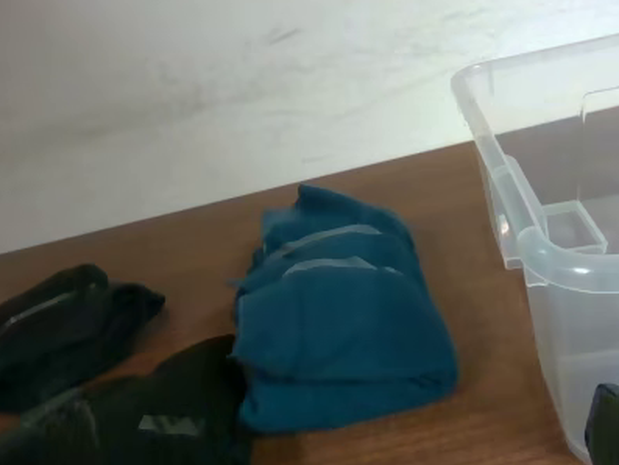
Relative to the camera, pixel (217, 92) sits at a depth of 594 millimeters.
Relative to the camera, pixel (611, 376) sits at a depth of 190 millimeters.
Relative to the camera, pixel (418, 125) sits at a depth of 602 millimeters.
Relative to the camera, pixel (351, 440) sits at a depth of 290 millimeters.
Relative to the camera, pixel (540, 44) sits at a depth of 552 millimeters.
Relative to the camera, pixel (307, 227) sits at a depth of 406 millimeters.
